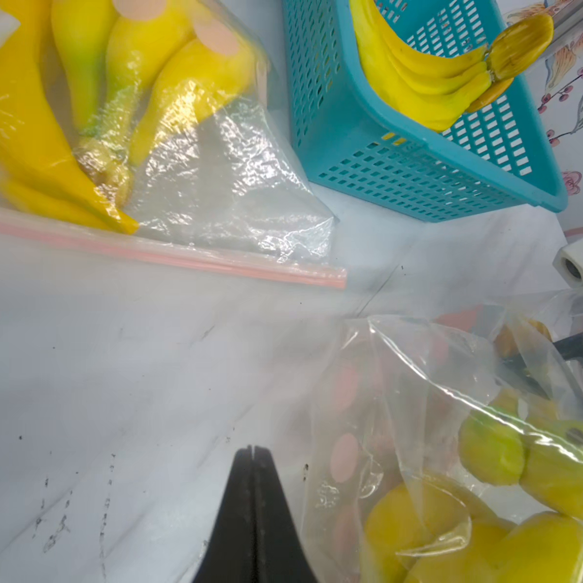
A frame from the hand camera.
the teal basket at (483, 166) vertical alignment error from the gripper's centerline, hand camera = 5 cm up.
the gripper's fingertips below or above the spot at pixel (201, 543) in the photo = Above.
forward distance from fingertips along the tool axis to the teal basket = 18 cm.
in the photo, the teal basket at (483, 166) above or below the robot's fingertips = Above.
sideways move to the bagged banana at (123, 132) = 6 cm left.
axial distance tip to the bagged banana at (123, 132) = 12 cm.
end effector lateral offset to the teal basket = 16 cm right.
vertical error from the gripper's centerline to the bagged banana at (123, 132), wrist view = 8 cm up.
